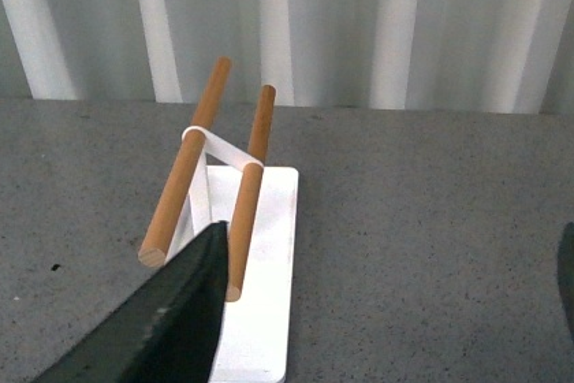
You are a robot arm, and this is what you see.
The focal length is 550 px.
**Question:** How far left or right of the fingertips is the white stand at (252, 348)?
**Answer:** Left: 71 mm

**Question:** how far till the fingertips are even with the white stand
**Answer:** 184 mm

**Question:** What vertical jog, in the tool frame, puts the fingertips in line with the white stand?
**Answer:** Down: 264 mm

